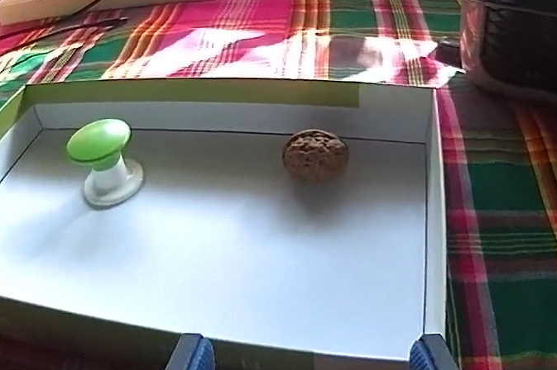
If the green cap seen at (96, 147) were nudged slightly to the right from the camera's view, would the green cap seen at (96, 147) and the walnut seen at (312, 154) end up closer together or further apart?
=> closer together
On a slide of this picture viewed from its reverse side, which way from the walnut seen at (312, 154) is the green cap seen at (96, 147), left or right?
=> right
